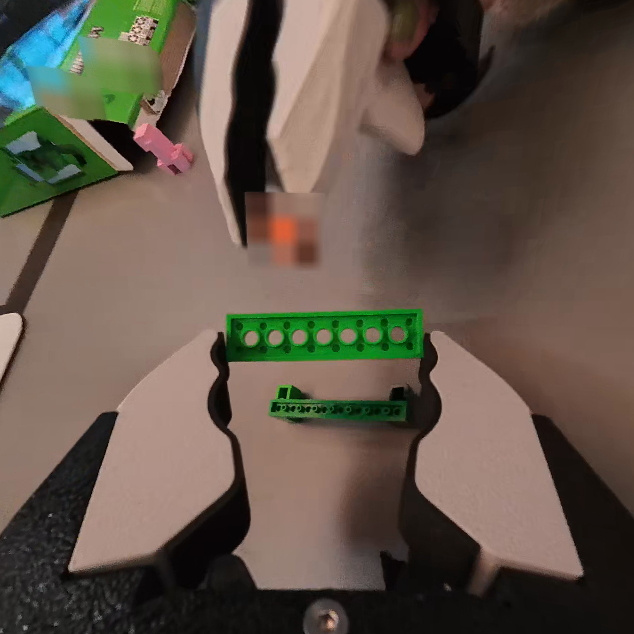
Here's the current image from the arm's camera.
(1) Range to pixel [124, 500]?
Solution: 6.6 cm
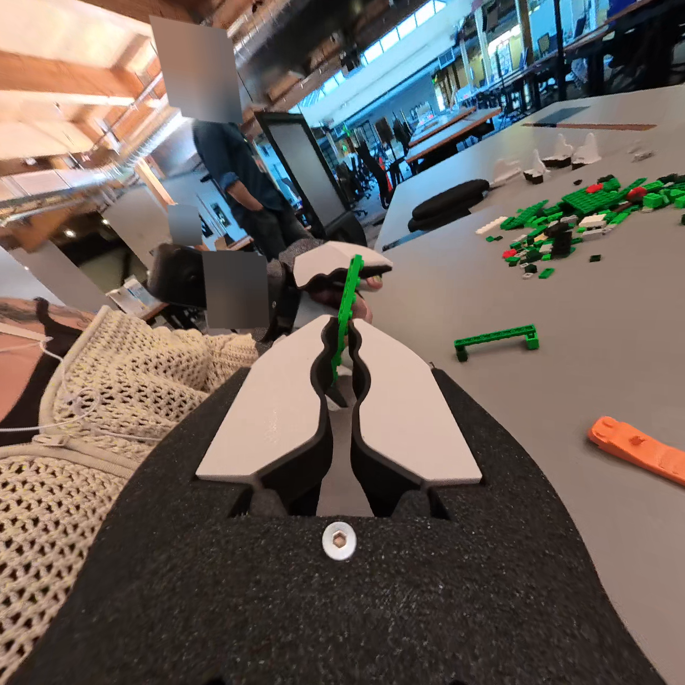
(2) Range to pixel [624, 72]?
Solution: 287.4 cm
